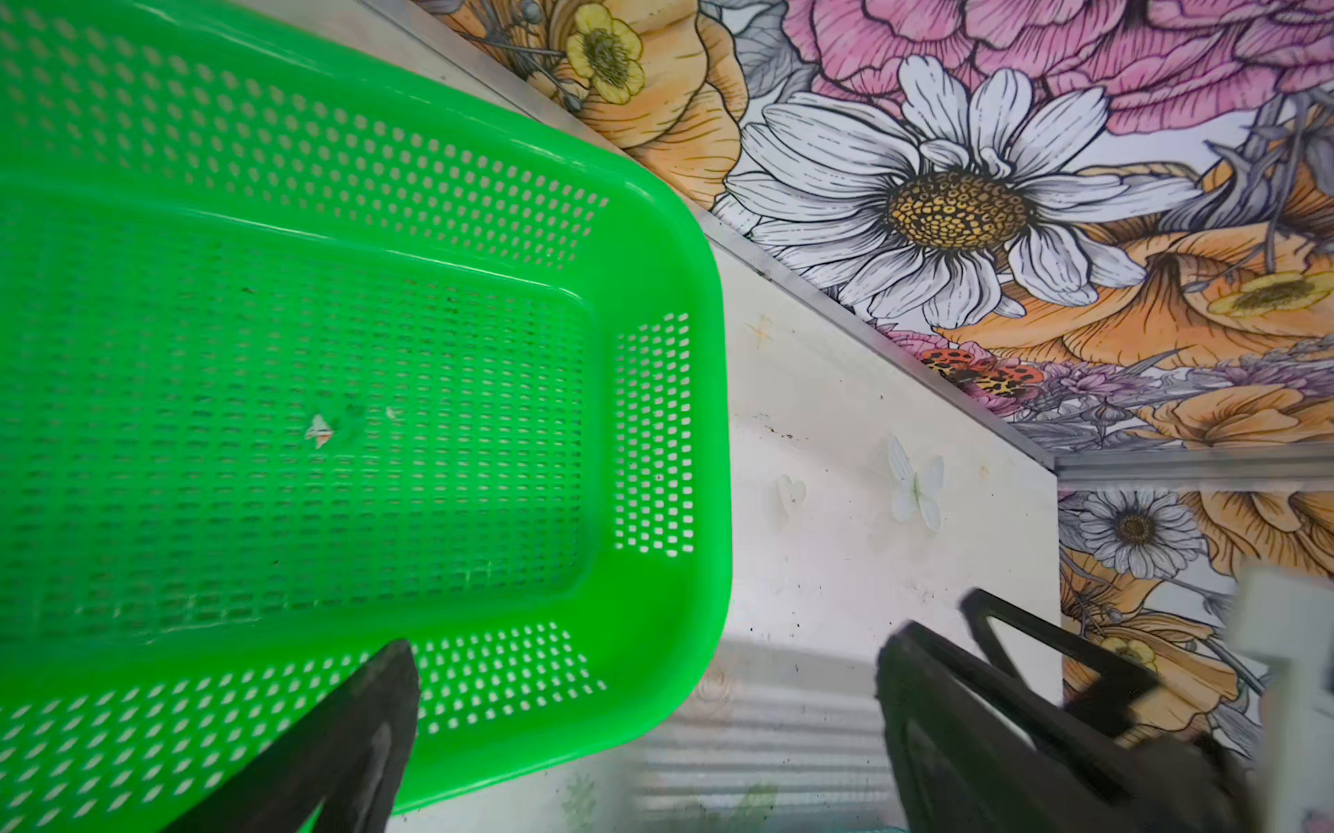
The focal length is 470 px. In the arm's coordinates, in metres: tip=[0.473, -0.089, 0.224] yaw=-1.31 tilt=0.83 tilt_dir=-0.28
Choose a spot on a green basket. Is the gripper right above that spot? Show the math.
Green basket: pixel (363, 389)
Spot straight below the gripper: (469, 570)
Gap right in the image ≈ -0.062 m
Gap up in the image ≈ 0.091 m
Image right, in the arm's axes = (cos(yaw), sin(yaw)) = (cos(-1.31), sin(-1.31)) = (0.258, -0.966)
Image up, in the arm's axes = (-sin(yaw), cos(yaw)) = (0.966, 0.258)
Move = gap right · image right + gap up · image up = -0.062 · (0.258, -0.966) + 0.091 · (0.966, 0.258) = (0.072, 0.083) m
Goal = tip + move = (0.473, -0.089) + (0.072, 0.083) = (0.545, -0.006) m
Length of the move = √(0.072² + 0.083²) = 0.110 m
Lined up (within 0.02 m)? 0.110 ≥ 0.02, so no
